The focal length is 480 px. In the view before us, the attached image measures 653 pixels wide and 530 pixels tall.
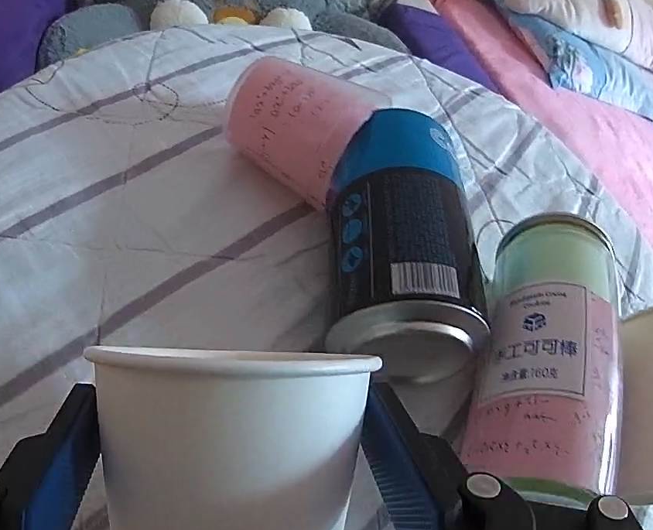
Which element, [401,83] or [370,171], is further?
[401,83]

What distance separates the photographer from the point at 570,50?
88.3cm

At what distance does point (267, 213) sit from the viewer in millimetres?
234

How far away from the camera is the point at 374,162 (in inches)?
7.78

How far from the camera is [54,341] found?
0.529 feet

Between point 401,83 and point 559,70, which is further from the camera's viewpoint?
point 559,70

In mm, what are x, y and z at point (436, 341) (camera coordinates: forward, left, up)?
(164, -39, -26)

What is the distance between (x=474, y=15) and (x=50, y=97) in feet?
3.31

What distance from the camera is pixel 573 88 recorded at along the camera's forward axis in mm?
880

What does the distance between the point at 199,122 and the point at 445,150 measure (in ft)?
0.46

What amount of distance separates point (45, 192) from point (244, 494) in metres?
0.18

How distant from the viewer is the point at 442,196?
0.612 feet

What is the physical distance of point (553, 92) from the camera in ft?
2.73

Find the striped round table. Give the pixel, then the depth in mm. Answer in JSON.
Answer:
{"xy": [100, 239], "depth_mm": 195}

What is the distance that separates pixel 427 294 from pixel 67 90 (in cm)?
24.0

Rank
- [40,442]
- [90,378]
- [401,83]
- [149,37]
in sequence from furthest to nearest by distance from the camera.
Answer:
1. [401,83]
2. [149,37]
3. [90,378]
4. [40,442]

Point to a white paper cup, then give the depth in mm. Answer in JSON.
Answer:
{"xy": [228, 502], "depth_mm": 83}

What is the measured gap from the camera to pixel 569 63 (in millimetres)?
869

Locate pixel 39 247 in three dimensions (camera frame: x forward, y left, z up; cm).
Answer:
(18.2, 12.4, 0.8)
